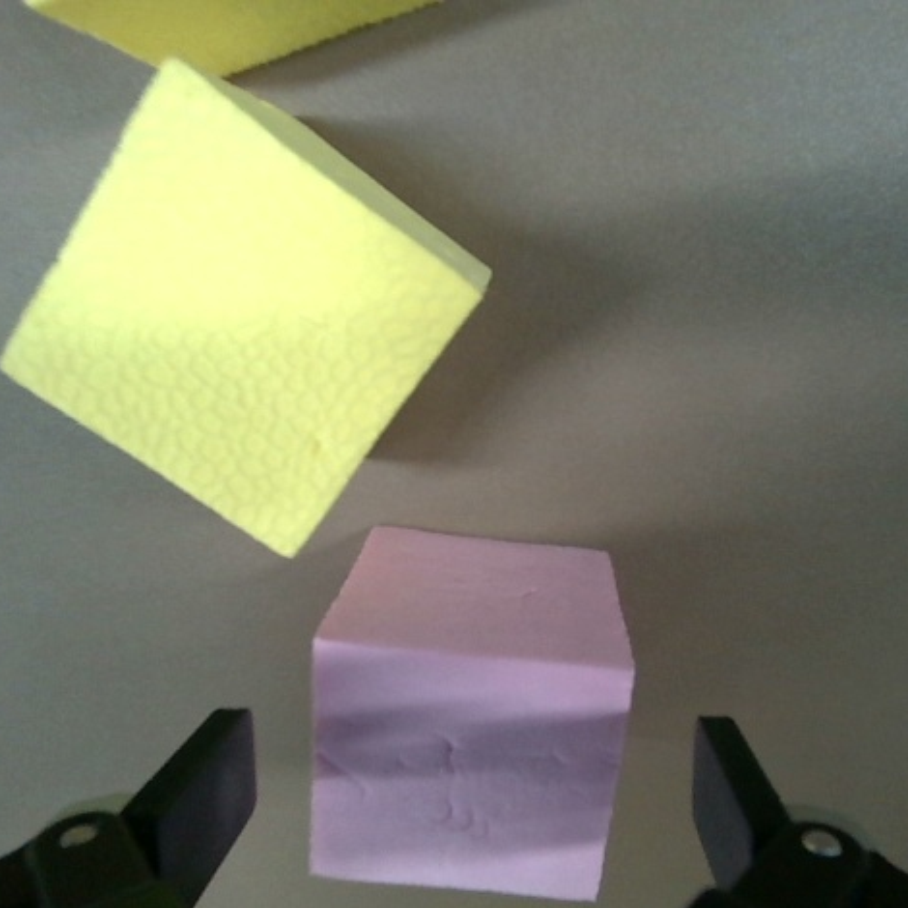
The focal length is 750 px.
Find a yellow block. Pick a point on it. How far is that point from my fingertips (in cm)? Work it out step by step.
Where the fingertips would meet: pixel (474, 755), depth ≈ 16.4 cm
Yellow block: pixel (236, 319), depth ≈ 12.2 cm
Forward = object depth - fingertip depth = 12.2 - 16.4 = -4.2 cm
Right of the fingertips ≈ -3.6 cm
Down from the fingertips ≈ -8.7 cm
Total distance = √(forward² + right² + down²) = √((-4.2)² + (-3.6)² + (-8.7)²) = 10.3 cm
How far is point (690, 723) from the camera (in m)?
0.217
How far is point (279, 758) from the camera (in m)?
0.223
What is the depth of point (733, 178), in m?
0.173
